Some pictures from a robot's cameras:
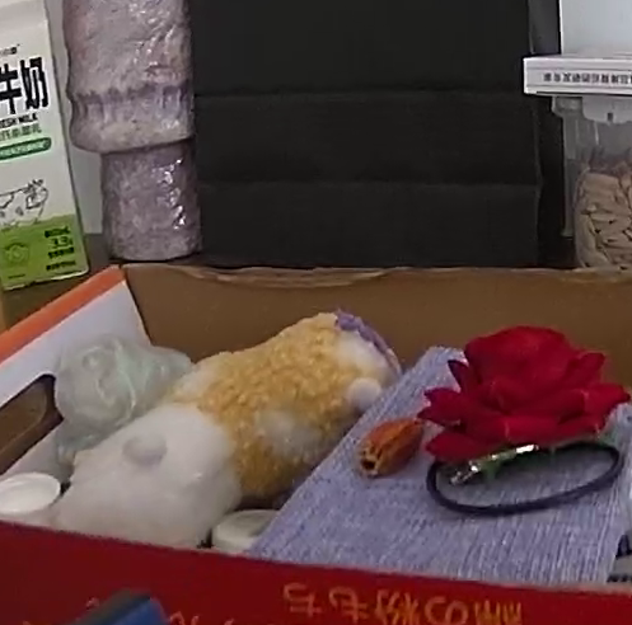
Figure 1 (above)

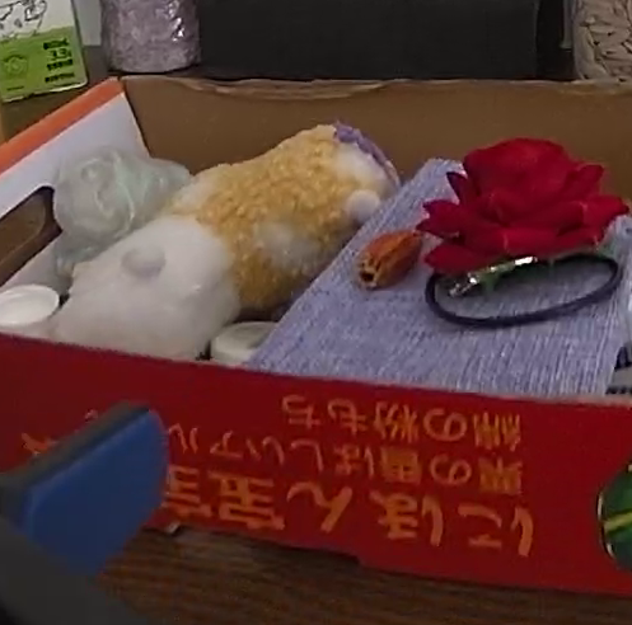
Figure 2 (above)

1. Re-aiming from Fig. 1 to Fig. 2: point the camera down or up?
Down.
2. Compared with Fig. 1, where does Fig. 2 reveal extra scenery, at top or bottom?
Bottom.
